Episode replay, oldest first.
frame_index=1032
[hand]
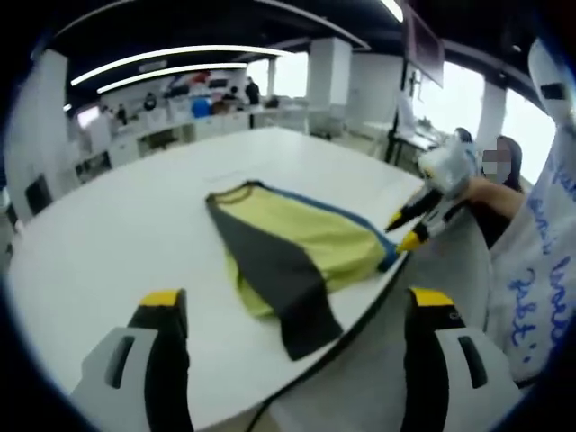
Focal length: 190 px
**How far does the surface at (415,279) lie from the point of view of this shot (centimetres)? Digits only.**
31.1

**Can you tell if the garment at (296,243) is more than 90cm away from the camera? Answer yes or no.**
no

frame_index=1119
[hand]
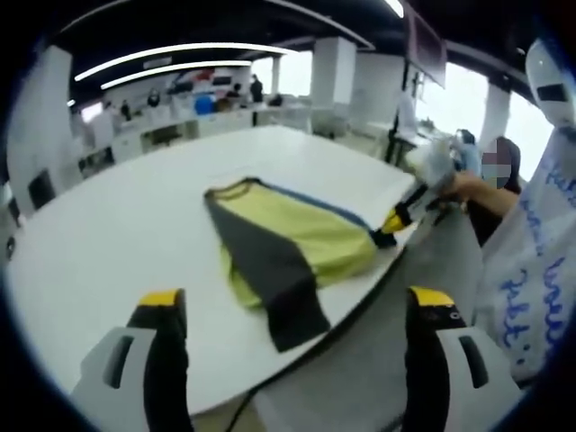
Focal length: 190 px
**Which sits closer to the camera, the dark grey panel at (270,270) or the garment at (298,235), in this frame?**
dark grey panel

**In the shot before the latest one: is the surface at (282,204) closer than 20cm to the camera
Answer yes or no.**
no

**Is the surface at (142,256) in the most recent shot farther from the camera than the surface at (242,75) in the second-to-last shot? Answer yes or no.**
no

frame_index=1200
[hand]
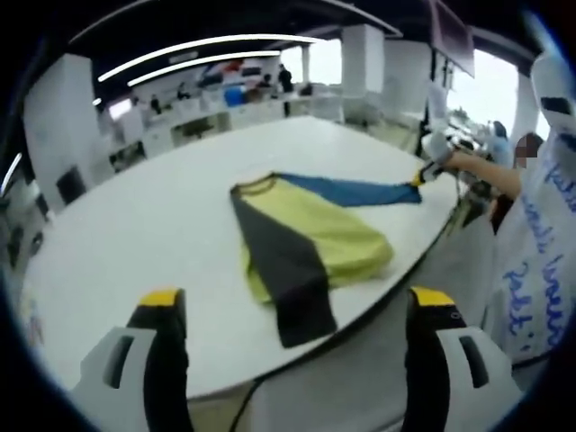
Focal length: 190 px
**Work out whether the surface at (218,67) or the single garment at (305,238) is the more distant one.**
surface at (218,67)

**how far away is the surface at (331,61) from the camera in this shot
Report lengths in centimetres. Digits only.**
419.2

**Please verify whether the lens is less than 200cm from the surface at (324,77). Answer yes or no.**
no

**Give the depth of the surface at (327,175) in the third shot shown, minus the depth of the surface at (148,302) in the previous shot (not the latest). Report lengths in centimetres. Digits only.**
52.7

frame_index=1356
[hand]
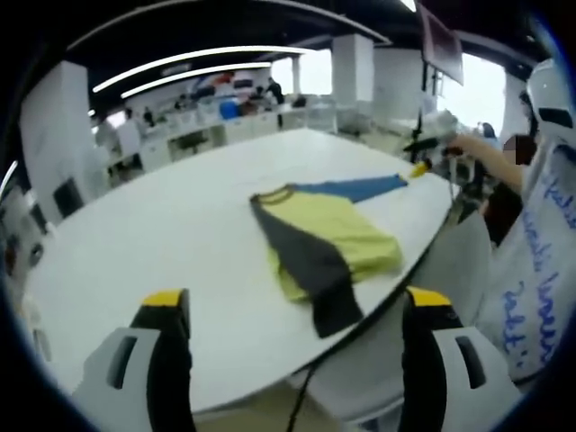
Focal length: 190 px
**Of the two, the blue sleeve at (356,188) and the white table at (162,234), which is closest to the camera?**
white table

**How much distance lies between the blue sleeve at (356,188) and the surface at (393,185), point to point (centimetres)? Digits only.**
16.2

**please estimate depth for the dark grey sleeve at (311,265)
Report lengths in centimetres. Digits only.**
34.7

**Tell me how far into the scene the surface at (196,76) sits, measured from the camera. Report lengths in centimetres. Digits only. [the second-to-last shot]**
459.2

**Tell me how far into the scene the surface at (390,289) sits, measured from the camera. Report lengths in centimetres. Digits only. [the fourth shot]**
32.1

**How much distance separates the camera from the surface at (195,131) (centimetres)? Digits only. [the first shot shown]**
201.8

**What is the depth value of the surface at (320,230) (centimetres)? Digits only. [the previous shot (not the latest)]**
39.1

